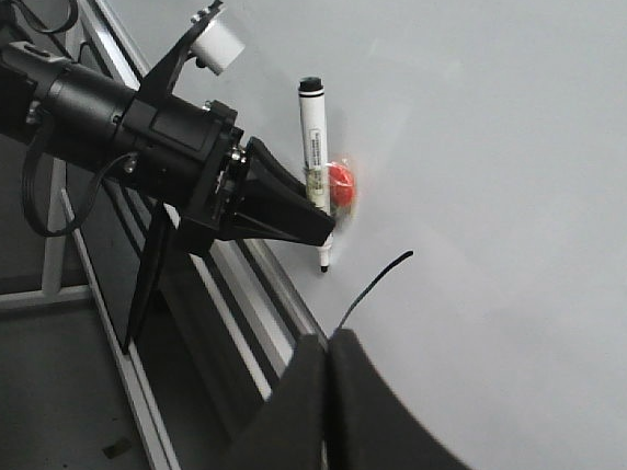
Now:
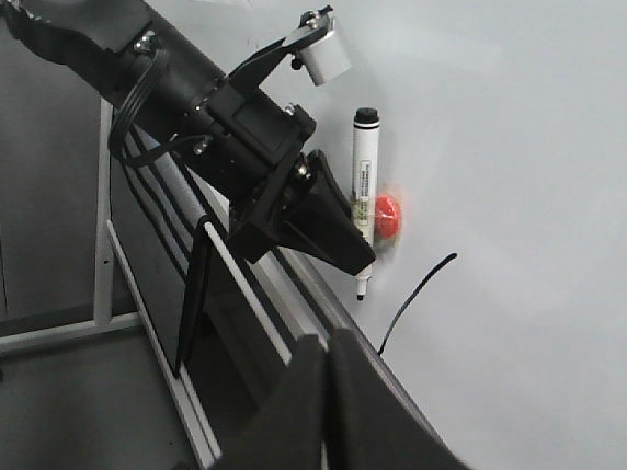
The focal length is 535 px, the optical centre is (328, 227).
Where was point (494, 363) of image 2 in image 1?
[439, 355]
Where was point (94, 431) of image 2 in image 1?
[35, 403]
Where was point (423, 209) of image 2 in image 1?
[383, 203]
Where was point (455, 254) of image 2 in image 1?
[411, 252]
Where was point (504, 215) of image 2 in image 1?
[460, 214]
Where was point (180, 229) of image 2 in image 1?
[138, 205]
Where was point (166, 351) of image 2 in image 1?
[115, 326]
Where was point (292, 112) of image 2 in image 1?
moved
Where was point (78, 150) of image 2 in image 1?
hidden
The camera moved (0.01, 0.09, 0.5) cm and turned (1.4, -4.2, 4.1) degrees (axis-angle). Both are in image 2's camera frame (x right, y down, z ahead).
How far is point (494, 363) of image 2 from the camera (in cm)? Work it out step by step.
Match in image 1: (439, 355)
Lens distortion: small
Without the rotation = (439, 355) rotated by (-1.4, 4.2, -4.1) degrees = (491, 362)
Shift in x = 491 - 494 = -3 px, too small to triangulate
Depth ≈ 29.8 cm
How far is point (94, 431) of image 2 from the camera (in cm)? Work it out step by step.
Match in image 1: (35, 403)
Lens distortion: small
Without the rotation = (35, 403) rotated by (-1.4, 4.2, -4.1) degrees = (95, 430)
Shift in x = 95 - 94 = 1 px, too small to triangulate
Depth ≈ 120.8 cm
